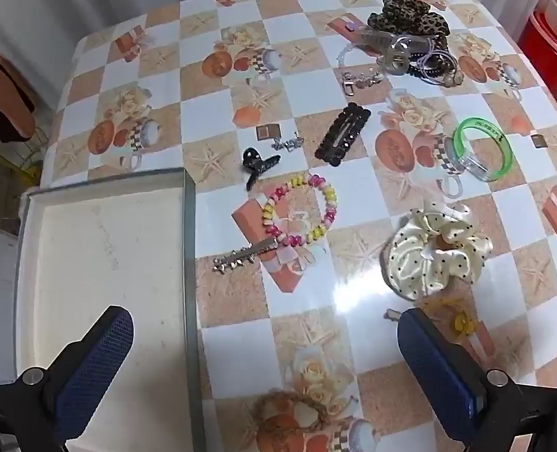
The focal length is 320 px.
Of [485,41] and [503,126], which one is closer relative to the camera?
[503,126]

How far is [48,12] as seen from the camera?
1.583ft

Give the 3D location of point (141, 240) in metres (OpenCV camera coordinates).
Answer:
(-0.138, 0.016, 0.299)

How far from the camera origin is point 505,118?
0.317 meters

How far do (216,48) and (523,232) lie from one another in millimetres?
454

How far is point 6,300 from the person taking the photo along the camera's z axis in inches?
29.07

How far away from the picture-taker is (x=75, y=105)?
1.240ft

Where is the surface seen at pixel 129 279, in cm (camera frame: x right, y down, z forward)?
(-14.7, 5.4, 28.6)

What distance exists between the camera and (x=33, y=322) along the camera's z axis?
0.274 meters

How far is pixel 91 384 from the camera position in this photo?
7.6 cm

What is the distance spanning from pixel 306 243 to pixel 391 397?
164mm

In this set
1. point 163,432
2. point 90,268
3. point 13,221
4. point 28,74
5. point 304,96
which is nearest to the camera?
point 163,432

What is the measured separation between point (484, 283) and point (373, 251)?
4.85 inches

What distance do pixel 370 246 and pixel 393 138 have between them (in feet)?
0.406

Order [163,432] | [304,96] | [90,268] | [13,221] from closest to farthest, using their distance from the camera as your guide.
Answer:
1. [163,432]
2. [90,268]
3. [304,96]
4. [13,221]

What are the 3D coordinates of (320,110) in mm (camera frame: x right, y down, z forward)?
(48, -130, 338)

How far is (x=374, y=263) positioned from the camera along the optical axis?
0.921ft

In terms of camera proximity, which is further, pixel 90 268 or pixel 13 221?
pixel 13 221

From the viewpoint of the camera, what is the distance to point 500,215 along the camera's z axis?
0.282m

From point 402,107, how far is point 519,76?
0.233 metres

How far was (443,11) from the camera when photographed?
385 millimetres

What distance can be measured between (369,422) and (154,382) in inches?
7.83

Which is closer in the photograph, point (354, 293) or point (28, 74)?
point (354, 293)
